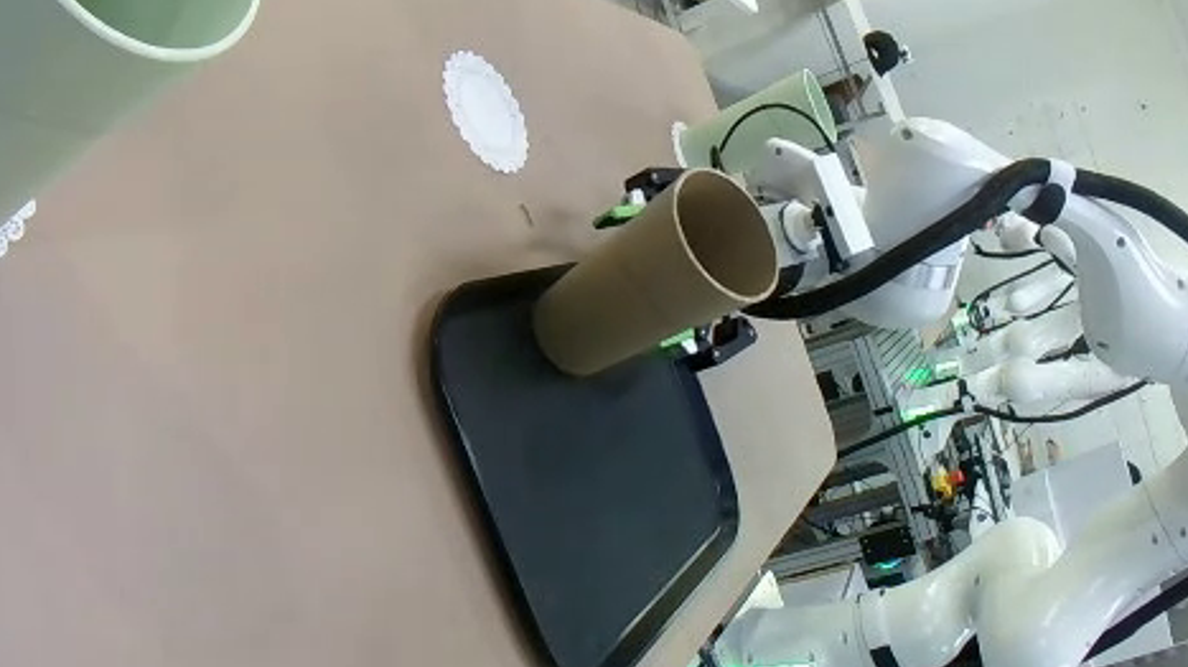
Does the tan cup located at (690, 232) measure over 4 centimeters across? Yes.
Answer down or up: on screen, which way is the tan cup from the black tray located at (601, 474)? up
